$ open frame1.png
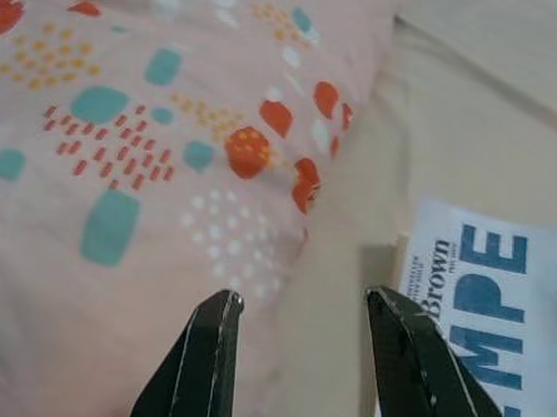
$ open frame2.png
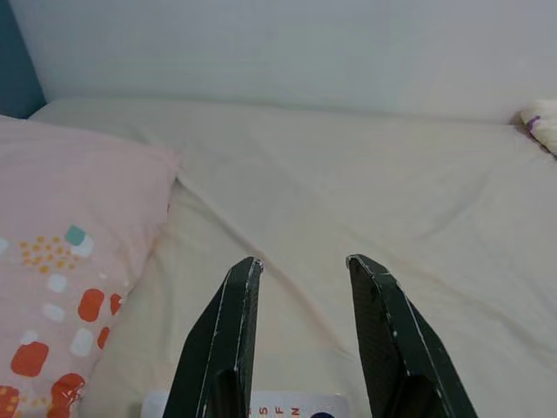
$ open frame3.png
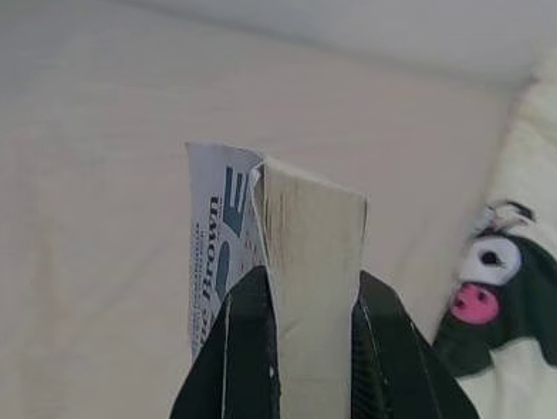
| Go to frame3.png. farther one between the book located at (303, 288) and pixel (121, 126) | pixel (121, 126) |
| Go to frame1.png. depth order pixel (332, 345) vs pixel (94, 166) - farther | pixel (332, 345) |
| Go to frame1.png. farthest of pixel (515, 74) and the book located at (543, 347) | pixel (515, 74) |
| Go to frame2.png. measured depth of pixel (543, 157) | 88.5 cm |
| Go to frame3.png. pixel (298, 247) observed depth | 8.7 cm |
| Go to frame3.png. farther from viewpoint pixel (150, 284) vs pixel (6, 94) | pixel (6, 94) |
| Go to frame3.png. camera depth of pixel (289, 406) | 7.9 cm |
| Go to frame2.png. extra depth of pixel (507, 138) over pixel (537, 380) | 49.7 cm |
